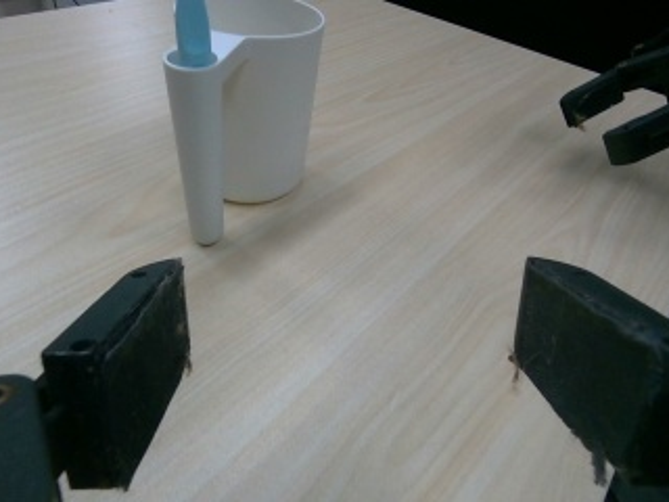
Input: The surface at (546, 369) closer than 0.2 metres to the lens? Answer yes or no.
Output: yes
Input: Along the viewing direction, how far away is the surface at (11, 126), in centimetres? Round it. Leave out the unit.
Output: 29
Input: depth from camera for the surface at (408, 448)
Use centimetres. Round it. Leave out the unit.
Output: 17
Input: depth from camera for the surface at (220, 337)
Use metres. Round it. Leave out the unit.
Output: 0.20
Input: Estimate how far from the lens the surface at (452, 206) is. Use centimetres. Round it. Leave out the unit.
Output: 29
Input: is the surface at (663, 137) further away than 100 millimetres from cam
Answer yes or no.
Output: yes
